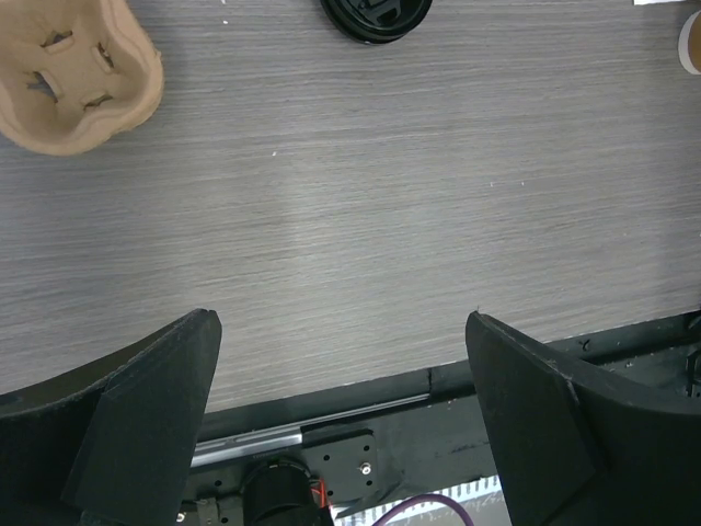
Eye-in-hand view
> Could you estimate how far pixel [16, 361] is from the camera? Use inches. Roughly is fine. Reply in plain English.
The depth is 13 inches.
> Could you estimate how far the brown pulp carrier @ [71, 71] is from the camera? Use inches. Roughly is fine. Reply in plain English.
The depth is 12 inches.
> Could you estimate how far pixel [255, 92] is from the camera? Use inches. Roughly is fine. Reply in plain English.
The depth is 13 inches.
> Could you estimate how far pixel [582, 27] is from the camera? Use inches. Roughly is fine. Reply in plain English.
The depth is 16 inches.
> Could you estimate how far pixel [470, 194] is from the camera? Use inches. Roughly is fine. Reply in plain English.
The depth is 16 inches.
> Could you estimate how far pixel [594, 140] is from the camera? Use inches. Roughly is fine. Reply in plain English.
The depth is 17 inches.
